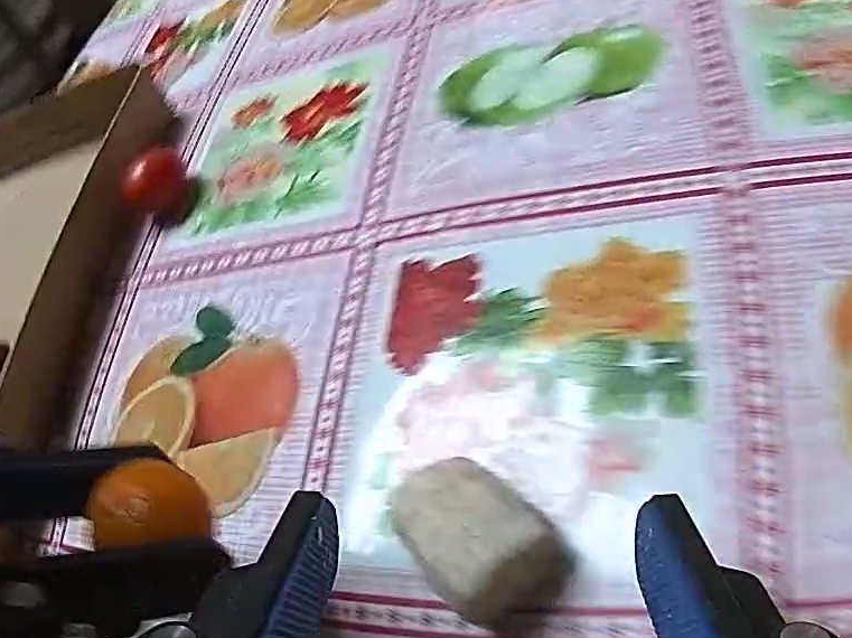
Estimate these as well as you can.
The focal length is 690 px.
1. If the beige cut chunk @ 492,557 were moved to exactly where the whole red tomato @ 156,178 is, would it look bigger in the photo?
No.
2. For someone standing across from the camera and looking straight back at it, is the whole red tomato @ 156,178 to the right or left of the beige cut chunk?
Right.
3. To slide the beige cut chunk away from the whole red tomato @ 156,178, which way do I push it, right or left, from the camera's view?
Right.
